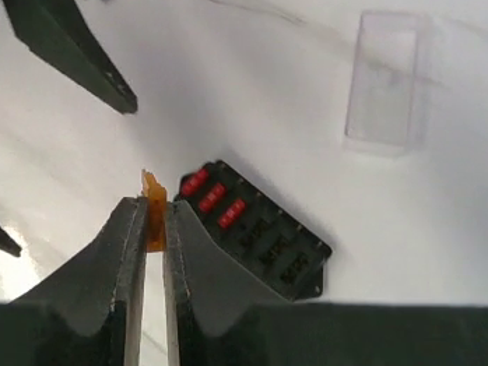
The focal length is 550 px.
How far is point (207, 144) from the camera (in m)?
0.38
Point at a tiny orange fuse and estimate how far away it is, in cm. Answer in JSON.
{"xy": [154, 203], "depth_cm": 14.1}
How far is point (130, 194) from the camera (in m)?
0.39
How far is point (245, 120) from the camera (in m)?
0.38
